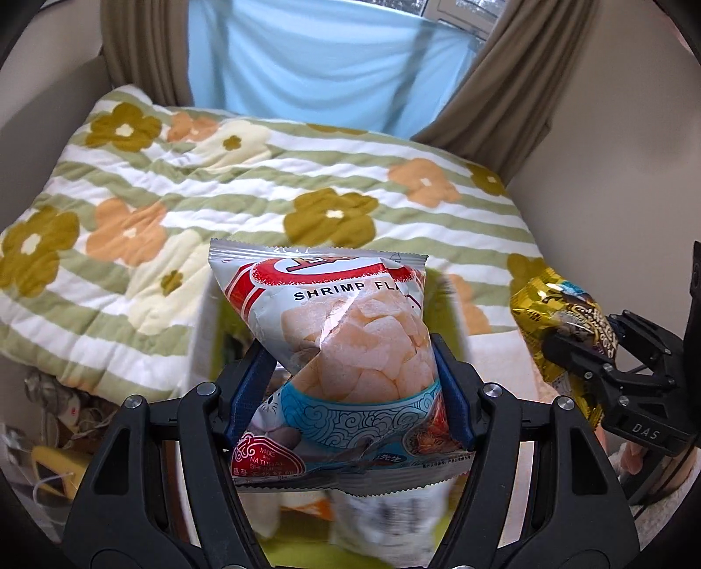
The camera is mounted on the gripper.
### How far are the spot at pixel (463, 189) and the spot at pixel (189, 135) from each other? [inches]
Just about 46.9 in.

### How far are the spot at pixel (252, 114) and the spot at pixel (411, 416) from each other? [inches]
Just about 57.2 in.

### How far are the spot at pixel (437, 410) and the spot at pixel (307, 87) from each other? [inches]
Just about 54.5 in.

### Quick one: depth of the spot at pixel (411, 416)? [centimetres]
7.7 cm, roughly.

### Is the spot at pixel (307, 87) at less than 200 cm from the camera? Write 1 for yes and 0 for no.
1

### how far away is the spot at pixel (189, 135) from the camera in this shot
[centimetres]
84.2 cm, roughly.

